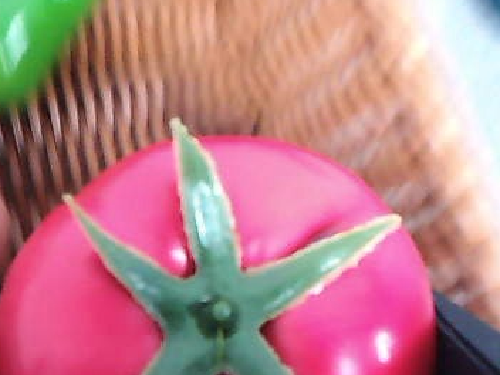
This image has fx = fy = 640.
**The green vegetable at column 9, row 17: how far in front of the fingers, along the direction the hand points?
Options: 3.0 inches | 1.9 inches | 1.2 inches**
3.0 inches

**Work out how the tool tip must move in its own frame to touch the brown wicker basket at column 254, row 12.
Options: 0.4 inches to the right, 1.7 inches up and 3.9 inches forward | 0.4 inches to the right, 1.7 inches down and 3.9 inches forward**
0.4 inches to the right, 1.7 inches up and 3.9 inches forward

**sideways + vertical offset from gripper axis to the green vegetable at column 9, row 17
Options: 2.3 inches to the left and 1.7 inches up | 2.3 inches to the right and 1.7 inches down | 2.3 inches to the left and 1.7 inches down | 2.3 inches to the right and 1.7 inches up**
2.3 inches to the left and 1.7 inches up

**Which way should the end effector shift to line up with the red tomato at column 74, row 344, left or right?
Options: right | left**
left

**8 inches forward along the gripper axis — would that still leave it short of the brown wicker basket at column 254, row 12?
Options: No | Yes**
No

